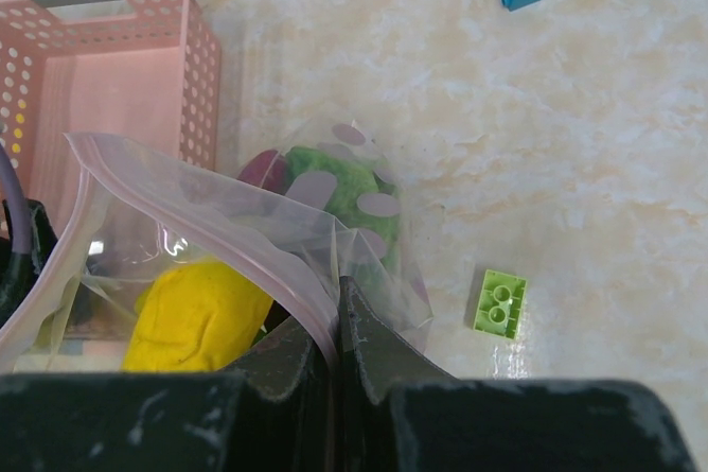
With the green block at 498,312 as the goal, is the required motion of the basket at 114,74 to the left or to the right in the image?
right
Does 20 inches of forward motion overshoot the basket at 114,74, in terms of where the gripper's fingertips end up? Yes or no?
yes
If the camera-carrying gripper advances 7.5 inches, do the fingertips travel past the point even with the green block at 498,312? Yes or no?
yes
